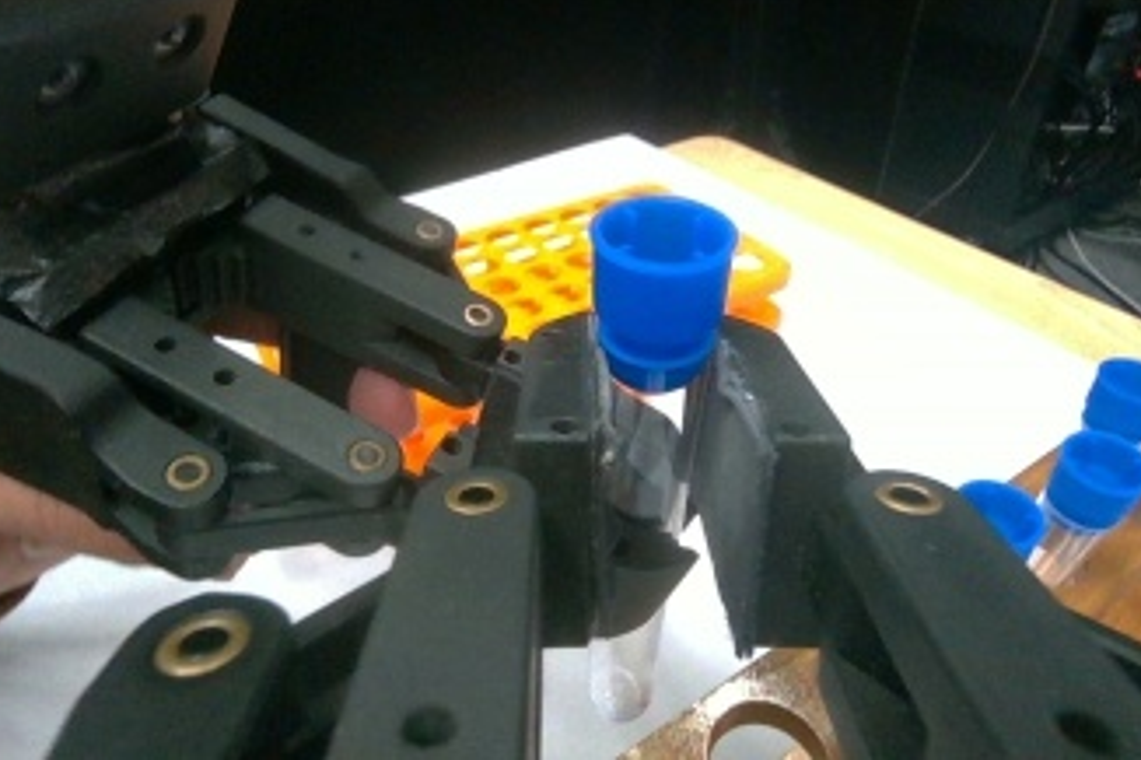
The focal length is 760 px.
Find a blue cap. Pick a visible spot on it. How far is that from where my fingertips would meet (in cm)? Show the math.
Where the fingertips would meet: pixel (632, 383), depth ≈ 11.2 cm
Blue cap: pixel (663, 239), depth ≈ 7.9 cm
Ahead = object depth − fingertip depth = 7.9 − 11.2 = -3.3 cm
Right of the fingertips ≈ 0.1 cm
Down from the fingertips ≈ -1.7 cm
Straight-line distance = √(ahead² + right² + down²) = √((-3.3)² + 0.1² + (-1.7)²) = 3.7 cm
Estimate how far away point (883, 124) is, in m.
1.521
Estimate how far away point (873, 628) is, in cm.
6.5
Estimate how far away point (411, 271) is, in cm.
13.1
